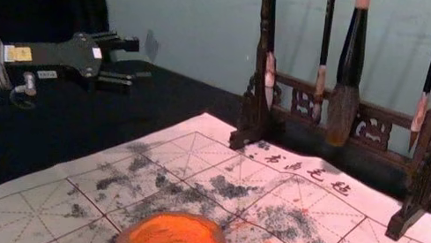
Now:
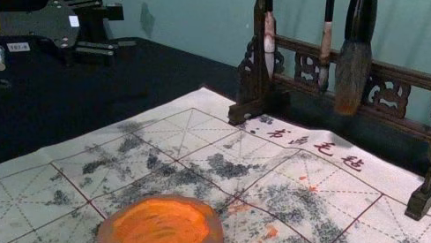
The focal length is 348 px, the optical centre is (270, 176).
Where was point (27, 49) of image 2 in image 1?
[55, 76]
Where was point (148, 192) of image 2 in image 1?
[157, 208]
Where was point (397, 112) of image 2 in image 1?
[380, 145]
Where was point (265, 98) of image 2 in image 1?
[263, 126]
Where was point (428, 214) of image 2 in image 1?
[405, 235]
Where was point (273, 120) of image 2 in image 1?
[270, 146]
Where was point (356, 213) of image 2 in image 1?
[343, 233]
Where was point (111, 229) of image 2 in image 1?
[127, 240]
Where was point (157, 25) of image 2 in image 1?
[161, 50]
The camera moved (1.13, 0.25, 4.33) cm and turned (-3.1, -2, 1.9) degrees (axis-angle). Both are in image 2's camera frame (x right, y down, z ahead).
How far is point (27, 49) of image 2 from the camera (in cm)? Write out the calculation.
Same point in image 1: (55, 76)
Lens distortion: small
With the camera's turn undone = (55, 76) rotated by (3.1, 2, -1.9) degrees = (65, 65)
Shift in x = 65 - 27 = 38 px
Pixels from centre = 65 - 270 = -205 px
Depth = (focal length * move right - pixels from centre * move ahead) / shift = (348 * 1.13 - (-205) * 4.33) / 38 = (393.24 - (-887.65)) / 38 = 1280.89 / 38 = 33.7 cm
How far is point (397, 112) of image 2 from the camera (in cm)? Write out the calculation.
Same point in image 1: (380, 145)
Lens distortion: small
With the camera's turn undone = (380, 145) rotated by (3.1, 2, -1.9) degrees = (393, 122)
Shift in y = 122 - 112 = 10 px
Pixels from centre = 122 - 176 = -54 px
Depth = (focal length * move down - pixels from centre * move ahead) / shift = (348 * 0.25 - (-54) * 4.33) / 10 = (87 - (-233.82)) / 10 = 320.82 / 10 = 32.1 cm
